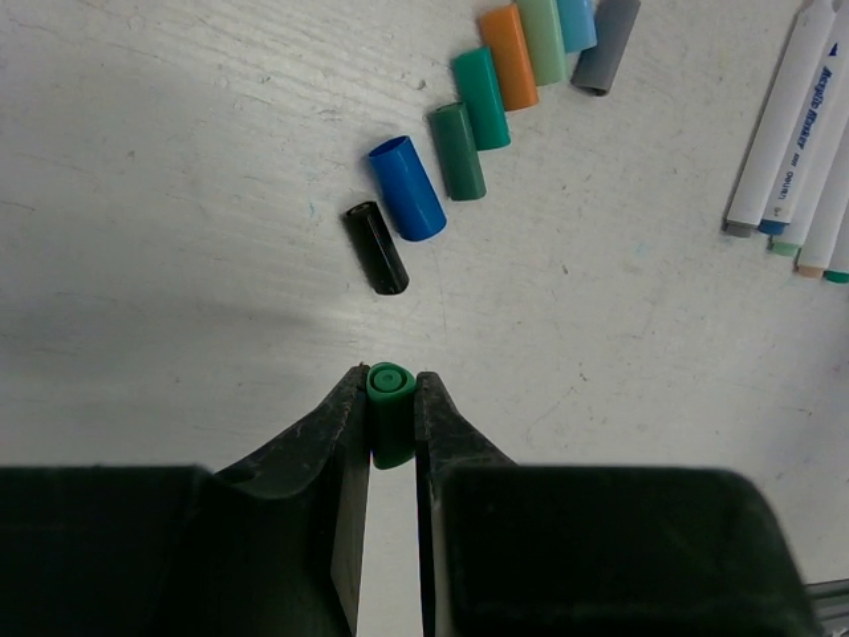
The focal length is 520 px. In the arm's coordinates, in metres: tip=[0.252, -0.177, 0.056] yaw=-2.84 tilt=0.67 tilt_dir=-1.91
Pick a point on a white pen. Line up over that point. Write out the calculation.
White pen: pixel (803, 53)
Spot straight below the gripper: (348, 330)
Gap right in the picture ≈ 0.196 m
Gap up in the picture ≈ 0.097 m
Picture right, in the arm's axes = (cos(yaw), sin(yaw)) = (cos(-2.84), sin(-2.84)) = (-0.955, -0.297)
Picture up, in the arm's axes = (-sin(yaw), cos(yaw)) = (0.297, -0.955)
Move = gap right × picture right + gap up × picture up = 0.196 × (-0.955, -0.297) + 0.097 × (0.297, -0.955) = (-0.158, -0.151) m
Goal = tip + move = (0.252, -0.177) + (-0.158, -0.151) = (0.094, -0.328) m
Distance to move = √((-0.158)² + (-0.151)²) = 0.219 m
Lined up already (within 0.02 m)? 0.219 ≥ 0.02, so no
